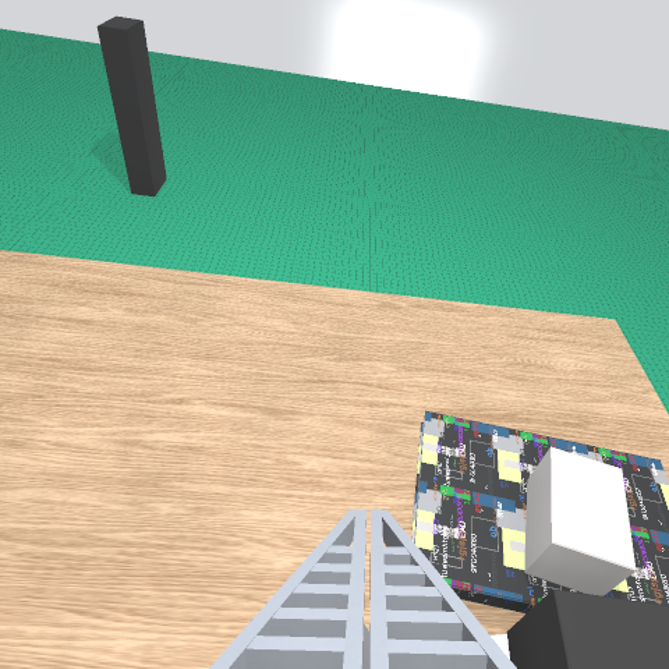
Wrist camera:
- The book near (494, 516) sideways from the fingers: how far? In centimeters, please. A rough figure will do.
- Right by 9 centimeters.
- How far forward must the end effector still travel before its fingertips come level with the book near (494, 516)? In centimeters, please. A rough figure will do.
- Around 24 centimeters.
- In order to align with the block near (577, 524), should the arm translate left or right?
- Right.
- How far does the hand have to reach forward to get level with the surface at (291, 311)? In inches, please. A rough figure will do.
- Around 17 inches.
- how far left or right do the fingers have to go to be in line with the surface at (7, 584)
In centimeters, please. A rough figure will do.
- Left by 23 centimeters.
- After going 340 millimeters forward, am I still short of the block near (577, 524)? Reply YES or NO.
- NO.
